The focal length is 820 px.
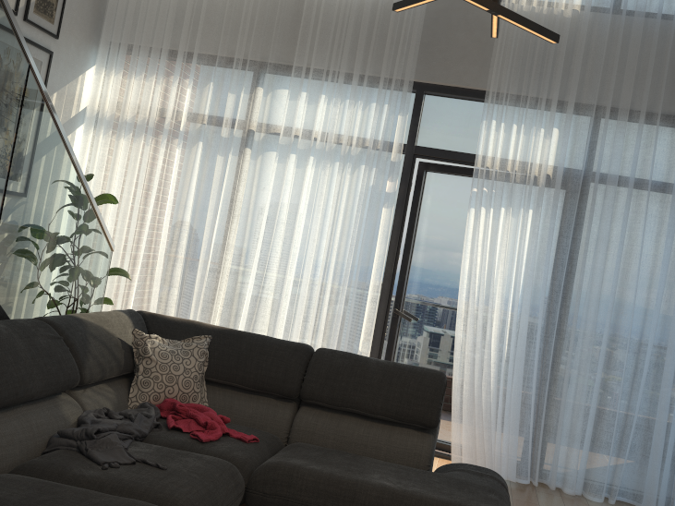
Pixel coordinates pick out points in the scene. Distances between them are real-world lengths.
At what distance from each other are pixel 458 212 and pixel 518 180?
2.08ft

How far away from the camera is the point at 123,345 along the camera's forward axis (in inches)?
145

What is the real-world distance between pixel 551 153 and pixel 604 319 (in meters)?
1.12

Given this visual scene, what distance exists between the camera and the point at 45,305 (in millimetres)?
3672

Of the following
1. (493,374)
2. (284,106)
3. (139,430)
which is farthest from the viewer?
(284,106)

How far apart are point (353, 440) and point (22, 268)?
1.62m

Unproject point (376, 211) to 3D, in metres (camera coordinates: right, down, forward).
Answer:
(0.26, -0.28, 5.46)

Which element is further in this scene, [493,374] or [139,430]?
[493,374]

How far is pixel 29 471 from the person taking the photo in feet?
8.53

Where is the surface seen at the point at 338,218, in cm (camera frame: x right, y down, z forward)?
(1, -24, 564)

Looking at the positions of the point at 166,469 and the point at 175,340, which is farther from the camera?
the point at 175,340

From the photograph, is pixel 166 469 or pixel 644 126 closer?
pixel 166 469

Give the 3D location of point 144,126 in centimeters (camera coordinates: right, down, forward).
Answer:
(-138, -90, 577)

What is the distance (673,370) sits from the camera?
5.08 m

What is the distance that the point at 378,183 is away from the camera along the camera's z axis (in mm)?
5435

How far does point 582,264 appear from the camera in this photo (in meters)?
5.20

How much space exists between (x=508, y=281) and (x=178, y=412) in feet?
8.26

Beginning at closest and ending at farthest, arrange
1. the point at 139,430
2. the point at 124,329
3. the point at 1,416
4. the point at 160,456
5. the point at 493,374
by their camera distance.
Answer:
1. the point at 1,416
2. the point at 160,456
3. the point at 139,430
4. the point at 124,329
5. the point at 493,374

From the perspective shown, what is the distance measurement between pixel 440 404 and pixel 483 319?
5.18 feet

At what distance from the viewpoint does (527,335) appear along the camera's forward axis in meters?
5.29

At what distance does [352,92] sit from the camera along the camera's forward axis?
5.49m

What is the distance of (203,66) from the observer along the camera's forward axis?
5.67m

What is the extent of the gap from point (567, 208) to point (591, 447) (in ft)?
4.94
